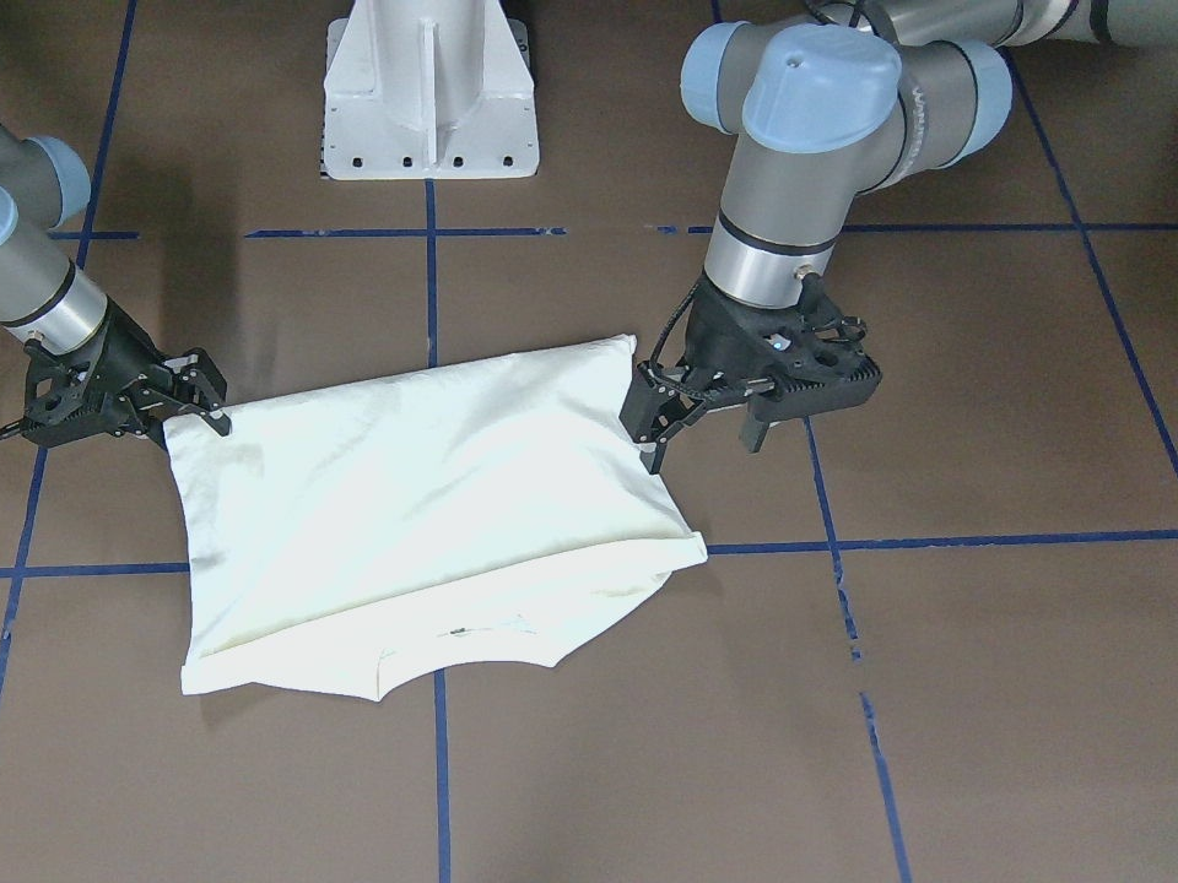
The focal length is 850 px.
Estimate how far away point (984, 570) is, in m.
0.852
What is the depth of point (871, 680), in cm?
80.5
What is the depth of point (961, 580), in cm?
84.8
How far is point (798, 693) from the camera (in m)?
0.792
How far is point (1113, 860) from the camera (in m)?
0.748
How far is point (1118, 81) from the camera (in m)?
1.162
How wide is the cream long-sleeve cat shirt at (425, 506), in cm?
28.7
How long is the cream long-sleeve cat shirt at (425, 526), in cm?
47.9
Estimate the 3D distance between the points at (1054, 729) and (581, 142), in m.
0.816
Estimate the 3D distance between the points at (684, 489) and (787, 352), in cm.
32.4
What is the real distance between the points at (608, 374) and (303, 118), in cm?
52.4
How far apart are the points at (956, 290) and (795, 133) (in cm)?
66.6
